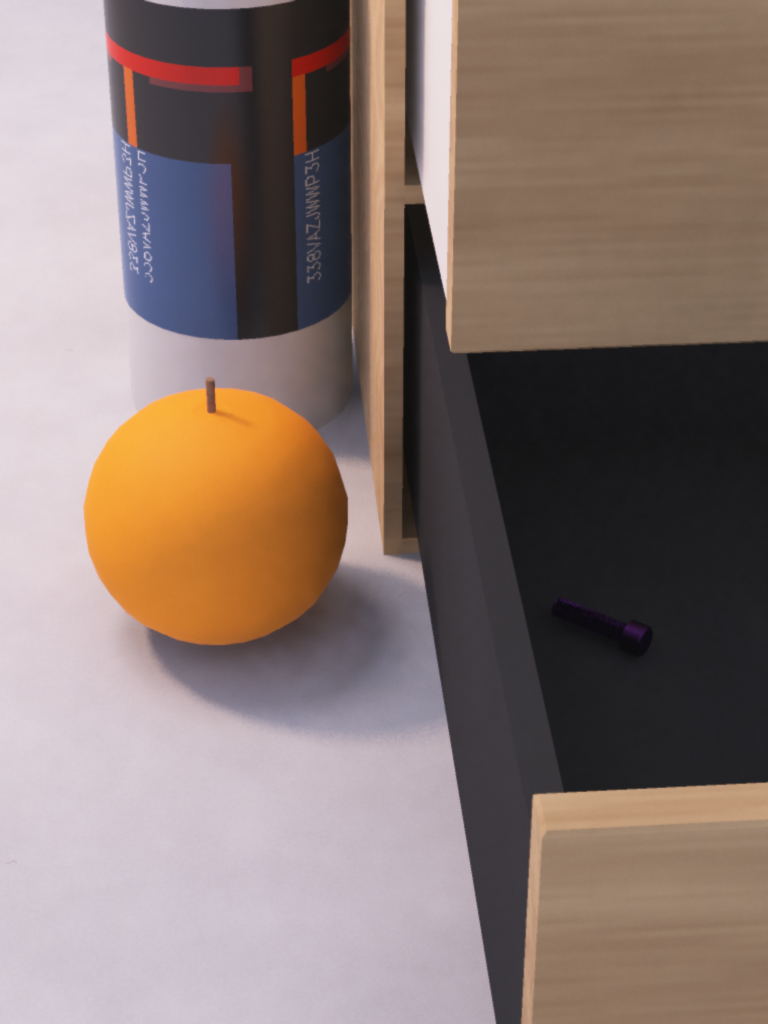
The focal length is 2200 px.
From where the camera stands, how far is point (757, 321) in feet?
1.726

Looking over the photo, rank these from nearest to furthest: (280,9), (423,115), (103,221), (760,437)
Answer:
(423,115), (280,9), (760,437), (103,221)

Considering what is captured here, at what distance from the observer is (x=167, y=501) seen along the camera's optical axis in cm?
59.3

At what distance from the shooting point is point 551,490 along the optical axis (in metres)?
0.688

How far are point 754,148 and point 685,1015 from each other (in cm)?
19.7

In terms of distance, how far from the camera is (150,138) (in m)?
0.674

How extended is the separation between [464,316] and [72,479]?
0.744 ft

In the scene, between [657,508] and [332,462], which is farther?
[657,508]

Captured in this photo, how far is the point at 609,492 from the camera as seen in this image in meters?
0.687

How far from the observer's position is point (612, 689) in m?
0.604

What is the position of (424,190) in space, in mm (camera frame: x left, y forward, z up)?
(-11, 599, 87)

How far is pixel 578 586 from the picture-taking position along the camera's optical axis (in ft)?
2.115

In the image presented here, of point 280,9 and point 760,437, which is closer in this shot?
point 280,9

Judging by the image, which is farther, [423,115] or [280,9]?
[280,9]

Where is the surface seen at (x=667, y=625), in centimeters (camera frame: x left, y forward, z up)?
(-8.1, 62.9, -3.2)

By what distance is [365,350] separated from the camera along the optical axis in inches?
28.43

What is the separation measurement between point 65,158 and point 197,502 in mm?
366

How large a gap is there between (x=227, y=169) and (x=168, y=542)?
138mm

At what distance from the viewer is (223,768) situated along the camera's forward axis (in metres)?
0.589

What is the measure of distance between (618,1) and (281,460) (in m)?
0.175

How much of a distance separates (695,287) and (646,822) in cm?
16.5

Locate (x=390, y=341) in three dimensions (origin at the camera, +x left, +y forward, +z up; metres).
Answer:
(-0.002, 0.633, 0.049)

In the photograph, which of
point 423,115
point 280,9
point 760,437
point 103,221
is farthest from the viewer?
point 103,221
